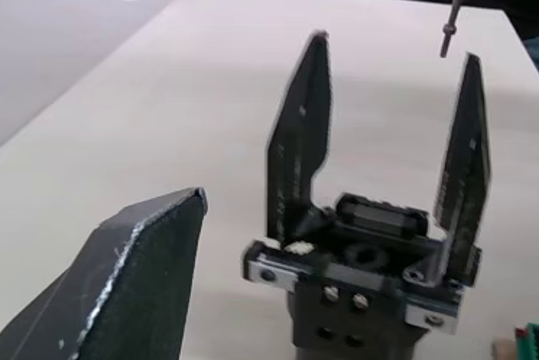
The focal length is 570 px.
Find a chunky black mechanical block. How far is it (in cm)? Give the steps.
Position in the image: (369, 282)
Edge pixels: (268, 203), (479, 251)
Size in the image = √((479 - 268)² + (251 - 203)²) = 216 px
Physical size ≈ 7.3 cm
Distance from the camera = focal length · physical size / size in the image = 570 · 7.3 / 216 = 19.3 cm
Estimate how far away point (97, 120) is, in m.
0.391
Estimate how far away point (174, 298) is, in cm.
8.4
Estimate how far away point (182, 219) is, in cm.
9.0
